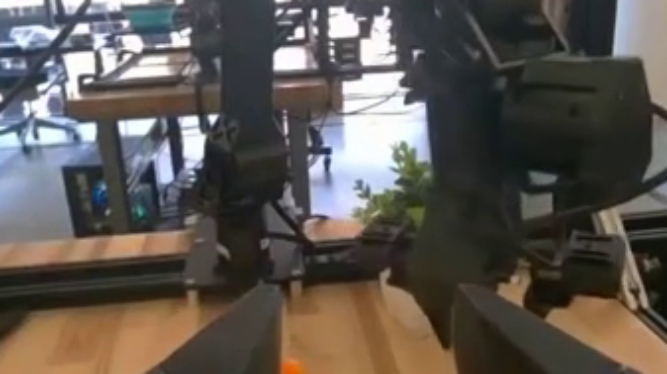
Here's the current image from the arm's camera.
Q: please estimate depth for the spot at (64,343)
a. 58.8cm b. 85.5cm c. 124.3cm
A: a. 58.8cm
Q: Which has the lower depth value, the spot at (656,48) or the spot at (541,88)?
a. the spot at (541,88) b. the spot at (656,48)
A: a. the spot at (541,88)
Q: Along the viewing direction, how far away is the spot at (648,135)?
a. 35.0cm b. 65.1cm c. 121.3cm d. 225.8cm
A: a. 35.0cm
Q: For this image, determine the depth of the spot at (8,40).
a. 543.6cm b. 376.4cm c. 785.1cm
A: b. 376.4cm
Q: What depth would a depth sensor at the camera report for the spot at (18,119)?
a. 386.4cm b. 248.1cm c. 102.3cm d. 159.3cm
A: a. 386.4cm
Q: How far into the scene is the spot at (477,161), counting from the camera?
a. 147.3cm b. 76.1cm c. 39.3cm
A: c. 39.3cm
